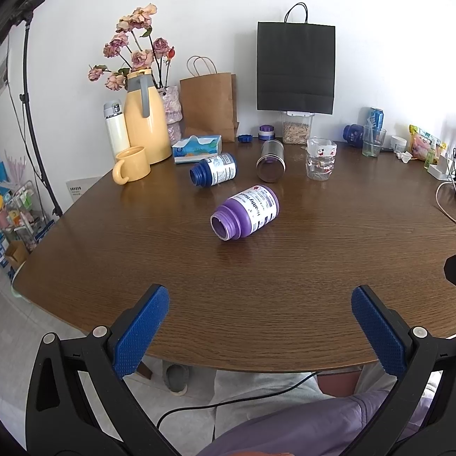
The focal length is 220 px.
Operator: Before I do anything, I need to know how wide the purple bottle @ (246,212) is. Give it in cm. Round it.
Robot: Roughly 6 cm.
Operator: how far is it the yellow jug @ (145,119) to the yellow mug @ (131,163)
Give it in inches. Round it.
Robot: That's roughly 6 in.
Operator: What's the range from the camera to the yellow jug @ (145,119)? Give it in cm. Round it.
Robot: Roughly 51 cm from the viewpoint.
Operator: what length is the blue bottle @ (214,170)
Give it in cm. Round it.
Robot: Roughly 10 cm at its longest.
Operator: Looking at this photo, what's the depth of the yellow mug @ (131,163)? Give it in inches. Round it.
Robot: Approximately 19 in.
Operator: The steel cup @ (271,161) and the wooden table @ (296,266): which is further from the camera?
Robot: Looks like the steel cup.
